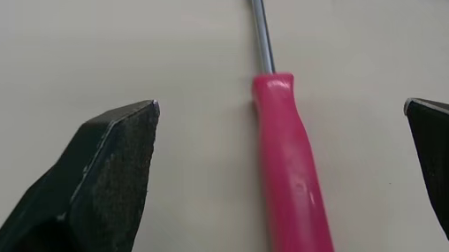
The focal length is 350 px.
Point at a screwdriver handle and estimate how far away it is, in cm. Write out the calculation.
Position in the image: (292, 198)
Edge pixels: (264, 196), (319, 184)
Apparent size = sqrt((319 - 264)^2 + (196 - 184)^2) = 56 px
Real size: about 2.1 cm
Depth = focal length * real size / apparent size = 350 * 2.1 / 56 = 13.1 cm
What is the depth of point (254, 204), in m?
0.139
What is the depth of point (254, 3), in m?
0.195
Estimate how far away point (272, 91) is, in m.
0.151
